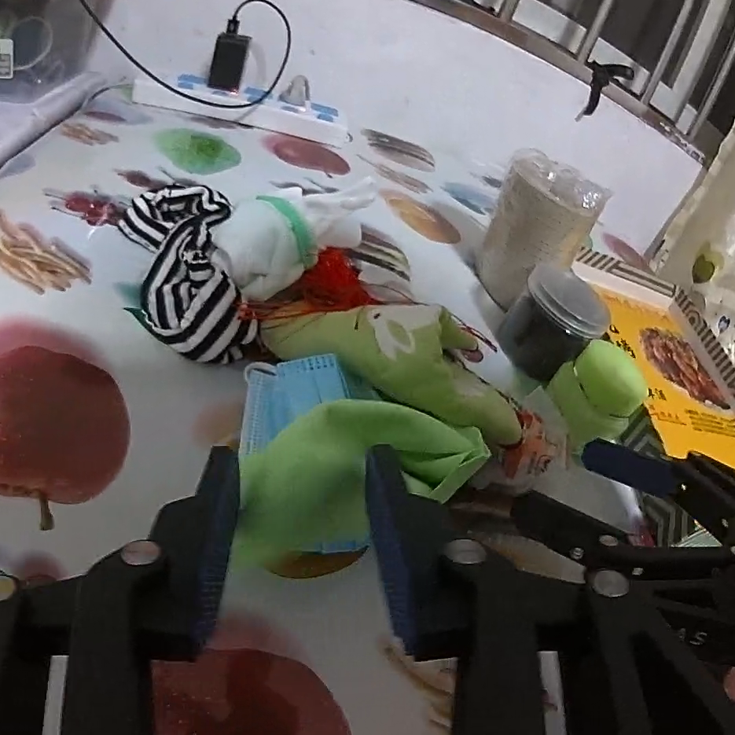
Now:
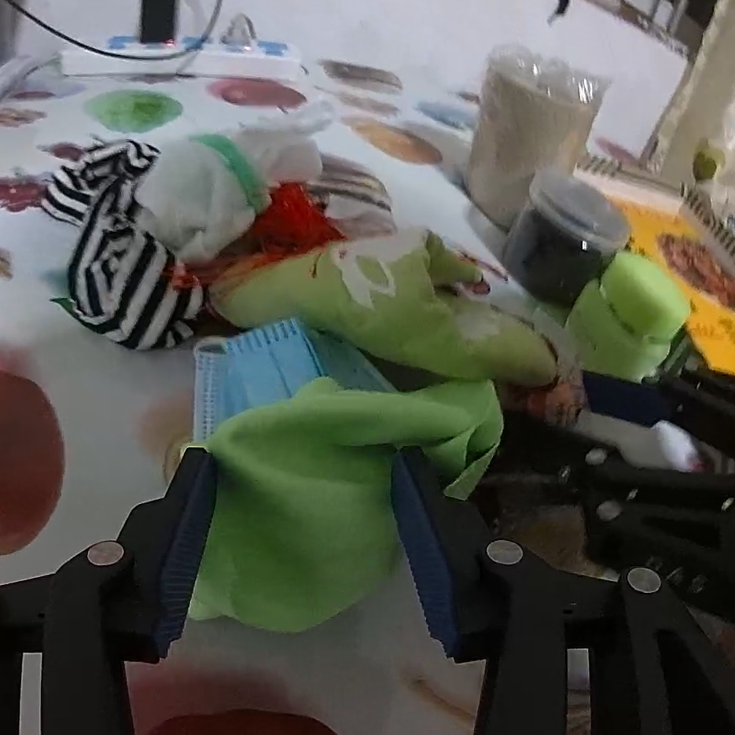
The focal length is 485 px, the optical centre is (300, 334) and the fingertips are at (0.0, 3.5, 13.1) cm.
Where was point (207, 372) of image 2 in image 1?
[256, 388]
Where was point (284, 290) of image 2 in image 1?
[326, 336]
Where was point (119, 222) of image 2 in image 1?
[199, 257]
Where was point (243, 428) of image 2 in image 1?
[283, 437]
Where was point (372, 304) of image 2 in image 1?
[395, 357]
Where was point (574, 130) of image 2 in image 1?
[575, 231]
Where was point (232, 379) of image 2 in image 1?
[277, 397]
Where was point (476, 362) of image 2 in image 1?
[465, 413]
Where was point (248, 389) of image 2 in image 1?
[291, 407]
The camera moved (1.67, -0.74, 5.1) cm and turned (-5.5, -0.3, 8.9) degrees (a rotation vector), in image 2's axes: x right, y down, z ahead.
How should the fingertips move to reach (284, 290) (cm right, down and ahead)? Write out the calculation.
In image 1: (326, 336)
Lens distortion: small
Corrected for the turn = (326, 336) rotated by (5.5, 0.3, -8.9) degrees = (325, 285)
Disparity in x = 325 − 284 = 41 px
Pixels from centre = 325 − 300 = 25 px
Depth = (focal length × move right − pixels from centre × move ahead) ÷ disparity = (485 × 1.67 − 25 × 5.1) ÷ 41 = (809.95 − 127.5) ÷ 41 = 682.45 ÷ 41 = 16.6 cm
Right of the camera = (x − centre x) × depth ÷ focal length = (284 − 300) × 16.6 ÷ 485 = -0.5 cm
Down from the camera = (y − centre y) × depth ÷ focal length = (290 − 334) × 16.6 ÷ 485 = -1.5 cm
From the fingertips = (right, down, depth) − fingertips = (-0.5, -1.5, 16.6) − (0.0, 3.5, 13.1) = (-0.5, -5.0, 3.5) cm
Between the fingers? no
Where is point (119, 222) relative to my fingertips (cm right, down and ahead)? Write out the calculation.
In image 1: (199, 257)
Lens distortion: too large to triangulate
Estimated depth ≈ 18.3 cm
Right of the camera ≈ -7.3 cm
Down from the camera ≈ -4.5 cm
From the fingertips = (right, down, depth) − fingertips = (-7.3, -4.5, 18.3) − (0.0, 3.5, 13.1) = (-7.3, -8.0, 5.2) cm
Between the fingers? no
